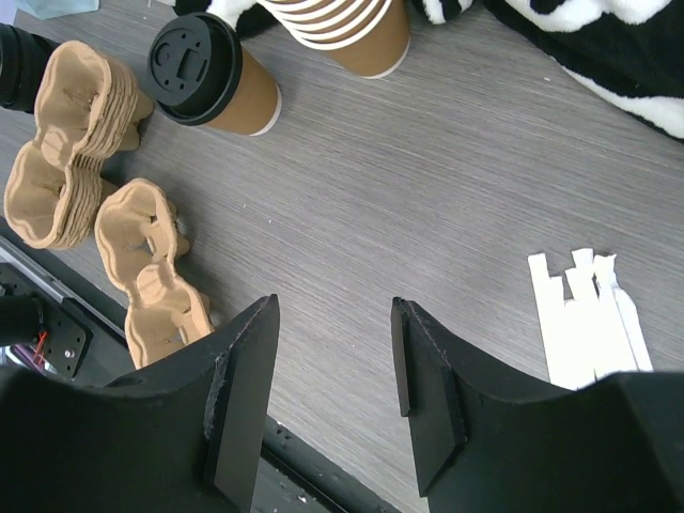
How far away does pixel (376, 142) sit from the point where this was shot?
0.370 meters
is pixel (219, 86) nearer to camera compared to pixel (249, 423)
No
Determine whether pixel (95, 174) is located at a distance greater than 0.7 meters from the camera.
No
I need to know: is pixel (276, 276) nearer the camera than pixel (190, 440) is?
No
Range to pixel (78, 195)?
0.421 meters
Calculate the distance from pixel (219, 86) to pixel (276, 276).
0.177 meters
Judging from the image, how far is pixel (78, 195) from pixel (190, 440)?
0.440 meters
